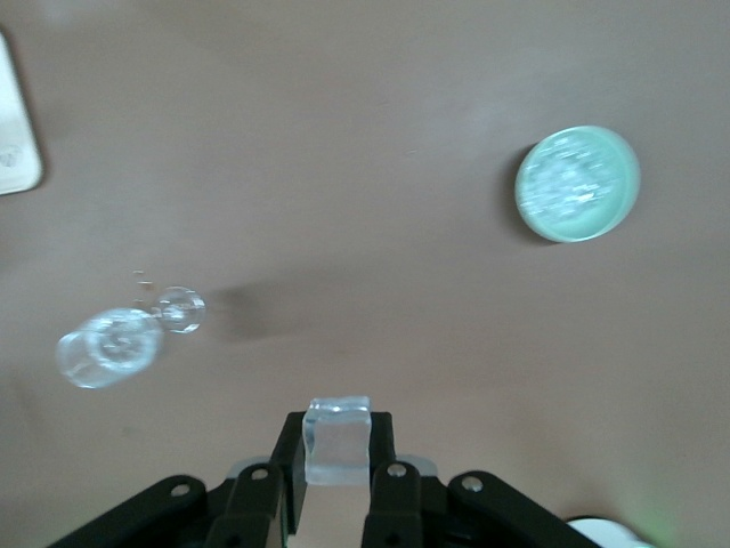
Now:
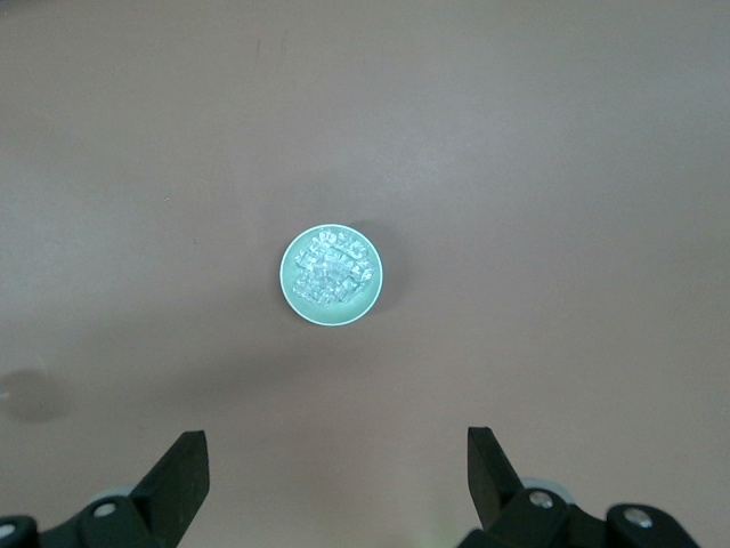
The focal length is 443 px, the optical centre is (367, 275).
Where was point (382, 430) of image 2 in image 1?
[600, 361]
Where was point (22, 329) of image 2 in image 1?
[229, 252]
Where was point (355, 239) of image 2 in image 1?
[597, 146]
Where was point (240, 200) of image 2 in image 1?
[463, 109]
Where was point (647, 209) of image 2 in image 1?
out of view
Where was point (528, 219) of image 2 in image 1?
out of view
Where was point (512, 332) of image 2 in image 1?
out of view
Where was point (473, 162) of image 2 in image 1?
out of view
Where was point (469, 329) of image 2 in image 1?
[707, 250]
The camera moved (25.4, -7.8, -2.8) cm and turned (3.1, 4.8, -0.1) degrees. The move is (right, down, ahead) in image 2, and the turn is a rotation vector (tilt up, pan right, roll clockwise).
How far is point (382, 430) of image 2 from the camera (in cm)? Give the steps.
Same point in image 1: (600, 361)
Lens distortion: small
Corrected for the turn = (600, 361) rotated by (-3.1, -4.8, 0.1) degrees = (557, 383)
Parallax in x = 557 - 382 = 175 px
Pixels from centre = 557 - 367 = 190 px
Depth = (focal length * move right - pixels from centre * move ahead) / parallax = (443 * 25.4 - 190 * (-2.8)) / 175 = (11252.2 - (-532)) / 175 = 11784.2 / 175 = 67.3 cm
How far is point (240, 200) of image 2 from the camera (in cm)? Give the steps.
Same point in image 1: (463, 109)
Lens distortion: small
Corrected for the turn = (463, 109) rotated by (-3.1, -4.8, 0.1) degrees = (424, 138)
Parallax in x = 424 - 240 = 184 px
Pixels from centre = 424 - 367 = 57 px
Depth = (focal length * move right - pixels from centre * move ahead) / parallax = (443 * 25.4 - 57 * (-2.8)) / 184 = (11252.2 - (-159.6)) / 184 = 11411.8 / 184 = 62.0 cm
